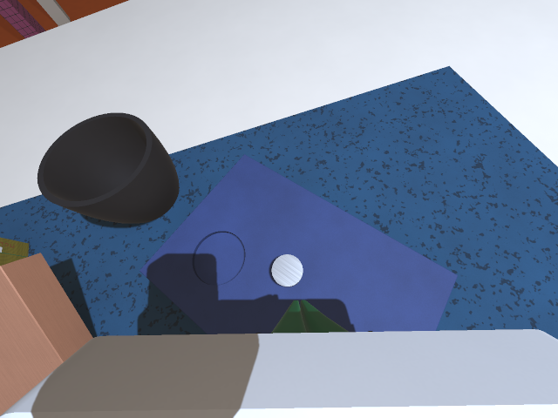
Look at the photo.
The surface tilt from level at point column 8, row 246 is 90°.
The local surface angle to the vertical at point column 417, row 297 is 90°.
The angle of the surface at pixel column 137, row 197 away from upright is 2°.
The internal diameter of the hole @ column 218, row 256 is 4 cm.
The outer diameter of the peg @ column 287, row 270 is 2 cm.
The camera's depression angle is 66°.
